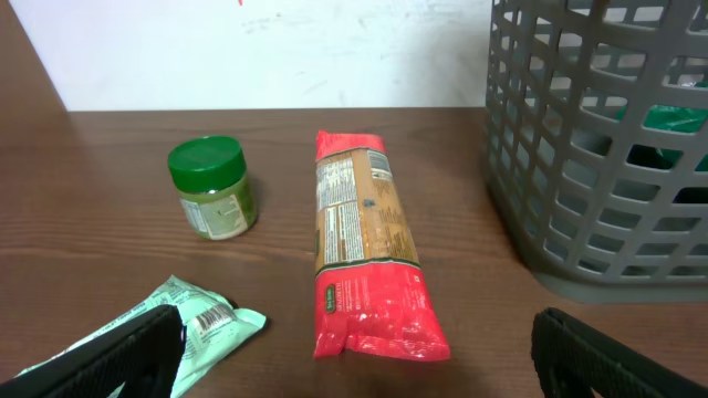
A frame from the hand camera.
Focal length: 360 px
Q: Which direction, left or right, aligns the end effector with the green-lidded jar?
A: I'm going with left.
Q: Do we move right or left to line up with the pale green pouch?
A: Confirmed: left.
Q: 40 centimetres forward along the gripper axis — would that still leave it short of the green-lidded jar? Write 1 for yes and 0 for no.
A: 0
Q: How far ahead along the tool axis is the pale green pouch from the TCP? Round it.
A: Estimated 11 centimetres.
